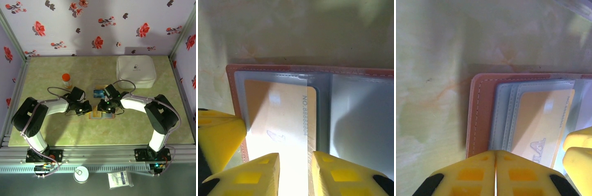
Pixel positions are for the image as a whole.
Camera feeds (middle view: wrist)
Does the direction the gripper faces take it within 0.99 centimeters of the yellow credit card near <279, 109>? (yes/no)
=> no
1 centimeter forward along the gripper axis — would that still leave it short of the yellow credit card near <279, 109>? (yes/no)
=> yes
